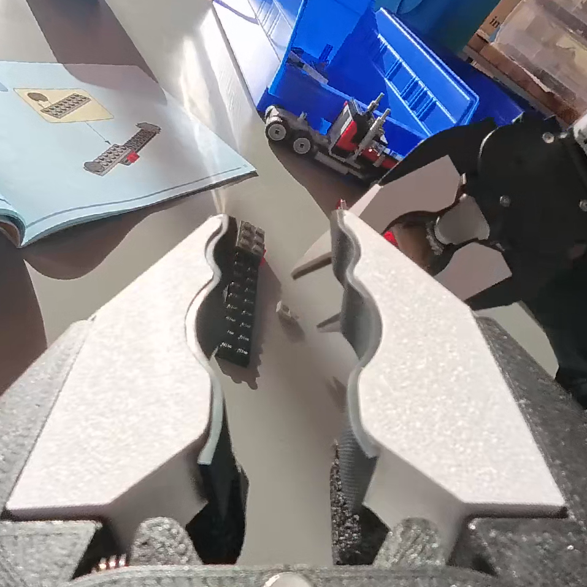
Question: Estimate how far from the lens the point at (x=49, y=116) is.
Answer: Close to 26.7 cm.

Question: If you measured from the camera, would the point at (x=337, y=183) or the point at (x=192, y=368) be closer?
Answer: The point at (x=192, y=368) is closer.

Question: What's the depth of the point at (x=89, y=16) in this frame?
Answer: The camera is 38.7 cm from the point at (x=89, y=16).

